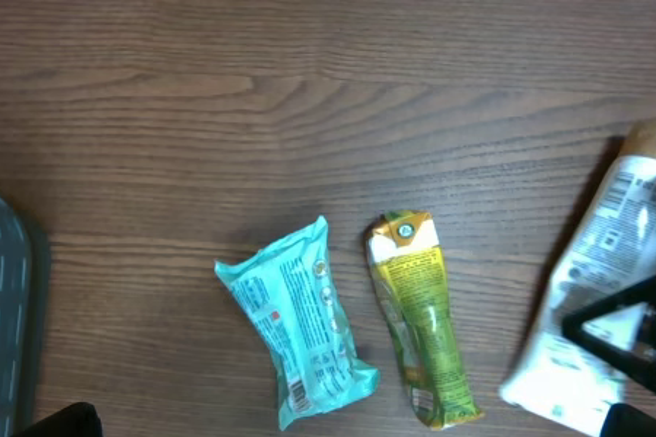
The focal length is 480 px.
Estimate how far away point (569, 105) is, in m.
0.343
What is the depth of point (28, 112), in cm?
34.9
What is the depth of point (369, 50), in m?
0.345
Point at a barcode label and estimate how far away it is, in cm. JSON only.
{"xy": [612, 198], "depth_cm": 30.8}
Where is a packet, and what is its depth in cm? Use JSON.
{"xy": [279, 284], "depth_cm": 31.6}
